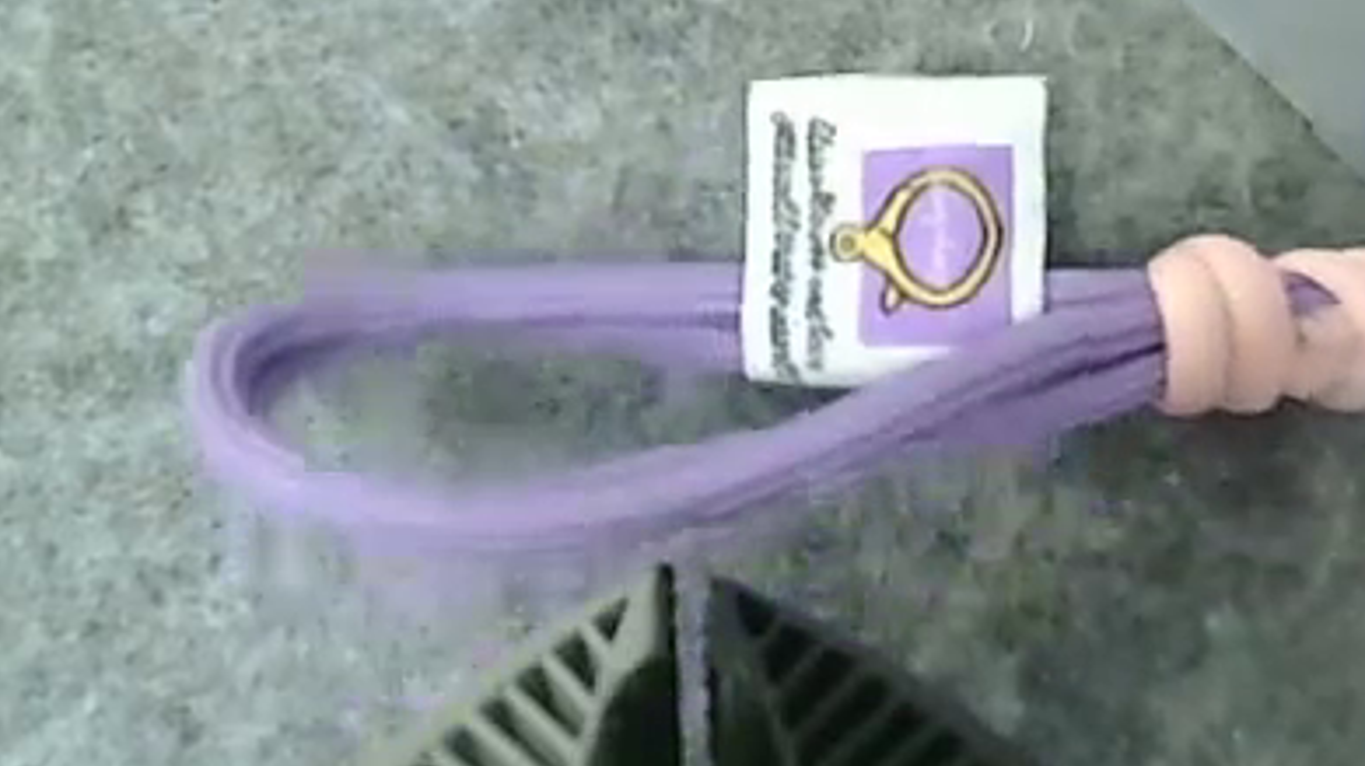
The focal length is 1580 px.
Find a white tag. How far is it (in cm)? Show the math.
Position in the image: (897, 204)
Opposite edges: (747, 232), (1044, 232)
Size in pixels = 1044 − 747 = 297 px
Actual size ≈ 2.9 cm
Distance = focal length × actual size / size in pixels = 1580 × 2.9 / 297 = 15.4 cm
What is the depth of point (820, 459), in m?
0.14
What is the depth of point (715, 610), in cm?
12.9
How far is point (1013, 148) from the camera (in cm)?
15.5
